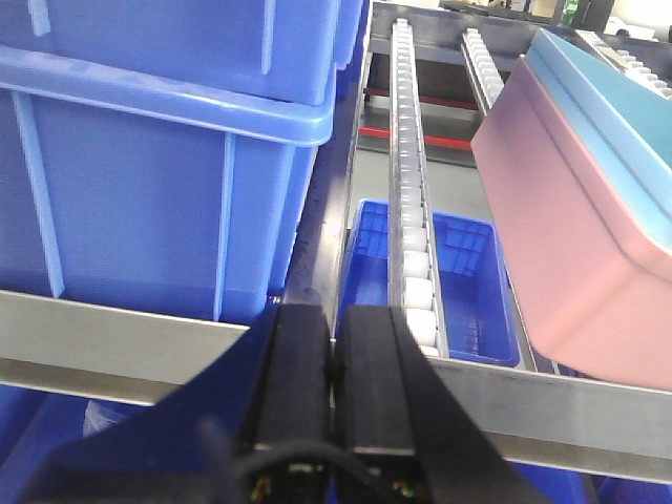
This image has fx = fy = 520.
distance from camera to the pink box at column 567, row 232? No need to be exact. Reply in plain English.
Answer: About 33cm.
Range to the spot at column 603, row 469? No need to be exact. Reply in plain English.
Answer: It's about 38cm away.
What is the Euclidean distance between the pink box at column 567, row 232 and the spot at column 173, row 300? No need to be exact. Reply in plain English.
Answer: About 25cm apart.
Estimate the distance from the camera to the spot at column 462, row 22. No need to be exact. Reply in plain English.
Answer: 118cm from the camera.
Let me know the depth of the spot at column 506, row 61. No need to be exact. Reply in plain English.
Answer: Roughly 122cm from the viewpoint.
